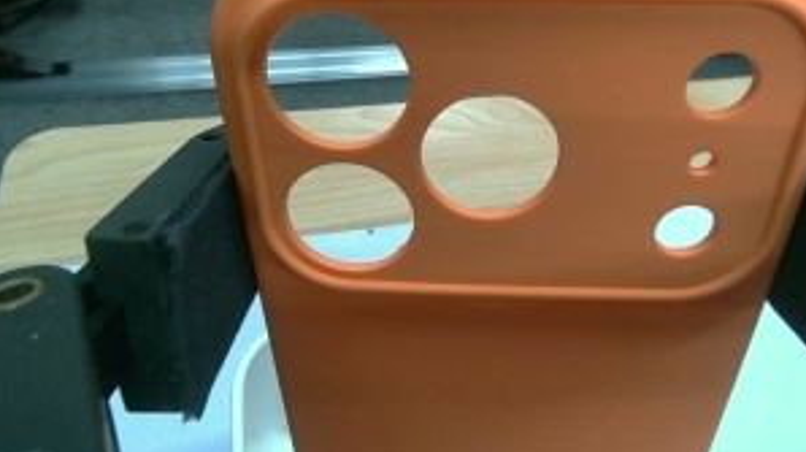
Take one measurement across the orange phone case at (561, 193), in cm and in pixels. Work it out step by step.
True size ~ 7.5 cm
Endpoints: (242, 193), (801, 193)
Size in the image = 801 - 242 = 559 px
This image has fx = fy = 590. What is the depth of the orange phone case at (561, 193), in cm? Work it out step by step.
Distance = focal length * true size / size in the image = 590 * 7.5 / 559 = 7.9 cm
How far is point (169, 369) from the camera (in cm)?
7.0
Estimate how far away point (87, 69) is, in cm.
123.2
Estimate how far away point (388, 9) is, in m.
0.07
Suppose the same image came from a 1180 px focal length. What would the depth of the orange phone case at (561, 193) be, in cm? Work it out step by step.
Distance = focal length * true size / size in the image = 1180 * 7.5 / 559 = 15.8 cm
